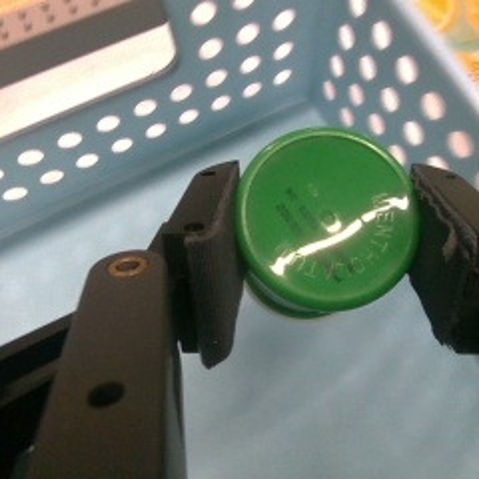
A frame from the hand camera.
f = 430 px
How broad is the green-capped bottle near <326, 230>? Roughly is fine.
Approximately 0.03 m.
